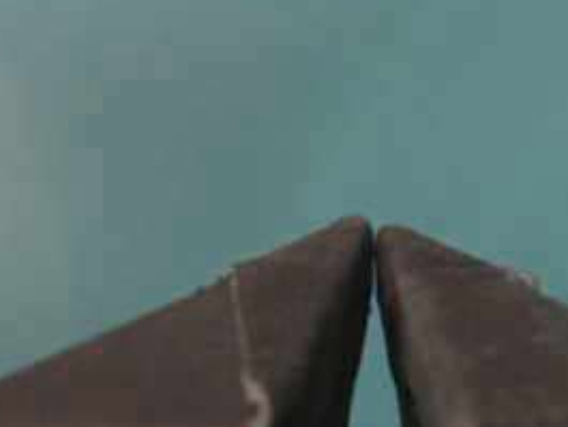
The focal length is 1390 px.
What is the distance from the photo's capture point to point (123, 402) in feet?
0.295

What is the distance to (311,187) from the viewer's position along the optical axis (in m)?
0.292

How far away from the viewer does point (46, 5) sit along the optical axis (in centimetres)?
31.6

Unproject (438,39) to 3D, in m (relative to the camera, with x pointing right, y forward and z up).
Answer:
(0.036, 0.326, 0.041)

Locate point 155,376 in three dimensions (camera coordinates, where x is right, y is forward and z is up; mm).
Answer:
(-9, 95, -11)

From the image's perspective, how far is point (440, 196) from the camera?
29.5cm

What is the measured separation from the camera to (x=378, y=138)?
304 mm

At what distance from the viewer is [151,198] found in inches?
11.21

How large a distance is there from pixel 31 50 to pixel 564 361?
0.227 metres

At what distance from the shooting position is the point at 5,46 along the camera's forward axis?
306 millimetres

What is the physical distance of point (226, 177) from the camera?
29.1 cm

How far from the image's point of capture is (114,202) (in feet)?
0.927

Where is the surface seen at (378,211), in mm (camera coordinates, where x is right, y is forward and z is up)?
(20, 290, 0)
